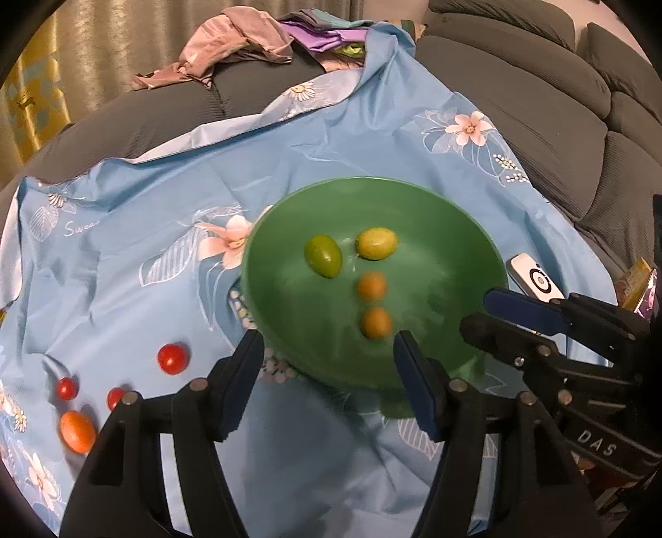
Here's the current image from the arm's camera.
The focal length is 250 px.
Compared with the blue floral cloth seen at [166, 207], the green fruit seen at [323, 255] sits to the right in the photo.
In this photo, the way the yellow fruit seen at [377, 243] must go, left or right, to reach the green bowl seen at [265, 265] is left.
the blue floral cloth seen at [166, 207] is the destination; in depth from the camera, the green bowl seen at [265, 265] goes farther
